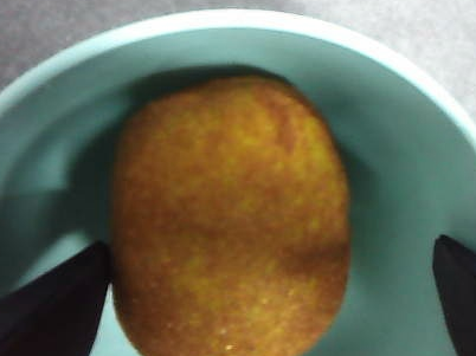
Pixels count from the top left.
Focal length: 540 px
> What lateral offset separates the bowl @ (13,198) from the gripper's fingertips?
Left 57 millimetres
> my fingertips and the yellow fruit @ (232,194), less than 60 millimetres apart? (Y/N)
Y
